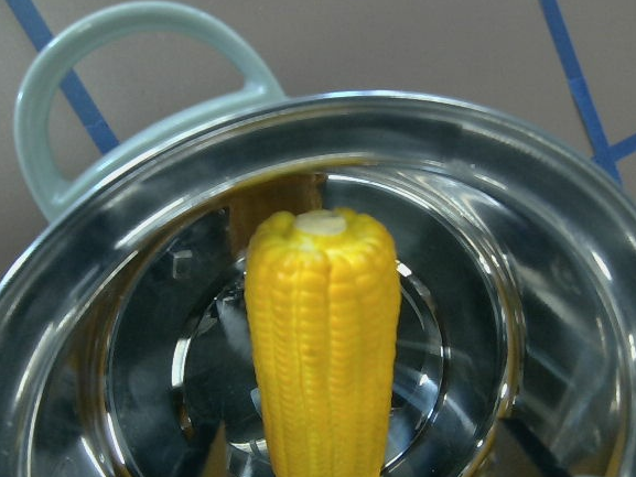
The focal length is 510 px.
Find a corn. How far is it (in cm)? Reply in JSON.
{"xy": [322, 282], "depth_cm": 15.8}
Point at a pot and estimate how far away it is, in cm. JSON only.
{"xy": [109, 343], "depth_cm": 21.0}
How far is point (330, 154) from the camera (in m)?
0.14
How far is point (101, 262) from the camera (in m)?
0.14
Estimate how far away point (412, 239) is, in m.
0.23
